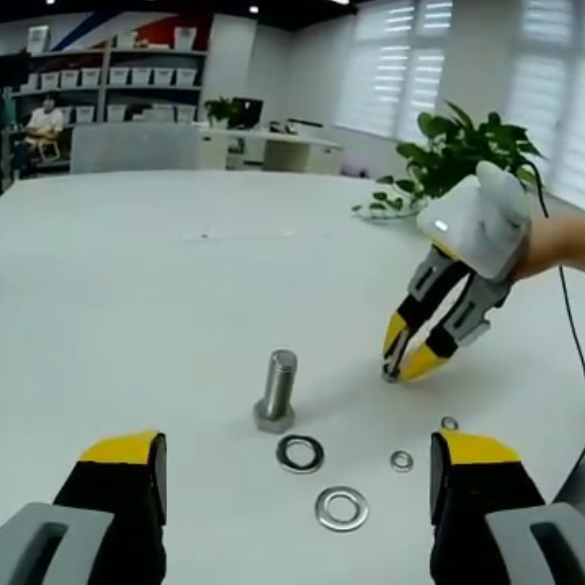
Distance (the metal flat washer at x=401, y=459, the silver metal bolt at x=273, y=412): 110 millimetres
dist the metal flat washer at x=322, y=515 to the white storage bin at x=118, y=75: 5718 millimetres
